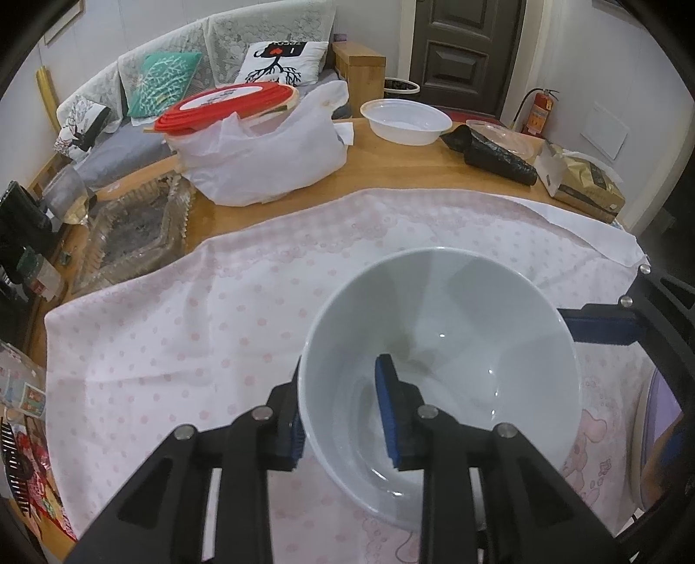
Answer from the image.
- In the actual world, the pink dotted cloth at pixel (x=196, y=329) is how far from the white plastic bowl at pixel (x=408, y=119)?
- Close to 43.9 centimeters.
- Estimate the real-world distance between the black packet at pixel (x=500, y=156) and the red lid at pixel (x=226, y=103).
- 34.0 centimeters or so.
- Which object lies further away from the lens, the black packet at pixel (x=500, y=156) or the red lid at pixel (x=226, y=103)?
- The black packet is farther.
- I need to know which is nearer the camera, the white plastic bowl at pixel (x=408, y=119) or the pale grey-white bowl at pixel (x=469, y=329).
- Pretty sure it's the pale grey-white bowl.
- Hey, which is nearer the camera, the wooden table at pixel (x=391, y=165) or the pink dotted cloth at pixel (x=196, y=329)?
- The pink dotted cloth is closest.
